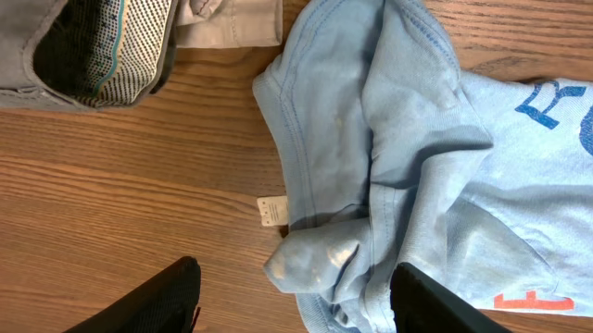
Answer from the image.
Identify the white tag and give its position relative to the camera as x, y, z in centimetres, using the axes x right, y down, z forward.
-1.9, 3.0, 23.9
